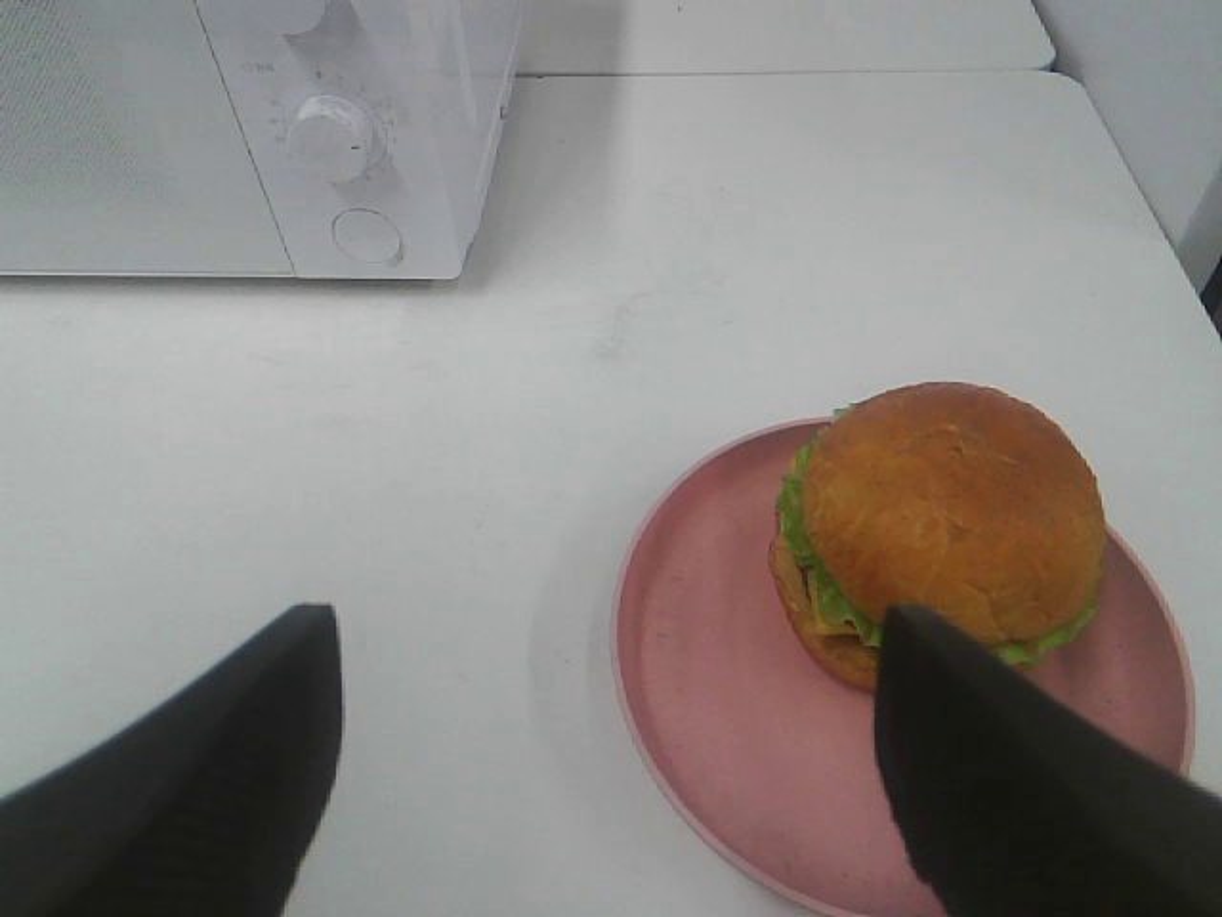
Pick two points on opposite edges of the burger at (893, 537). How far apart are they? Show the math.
Real span ≈ 11.4 cm
Opposite edges: (772, 554), (1103, 509)
Span in the image = √((1103 − 772)² + (554 − 509)²) = 334 px
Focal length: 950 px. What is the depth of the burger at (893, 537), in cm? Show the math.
Distance = focal length × real span / span in the image = 950 × 11.4 / 334 = 32.4 cm
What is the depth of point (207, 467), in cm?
46.4
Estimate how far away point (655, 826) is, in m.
0.344
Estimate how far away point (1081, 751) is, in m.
0.085
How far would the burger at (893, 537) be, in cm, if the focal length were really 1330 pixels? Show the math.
Distance = focal length × real span / span in the image = 1330 × 11.4 / 334 = 45.4 cm
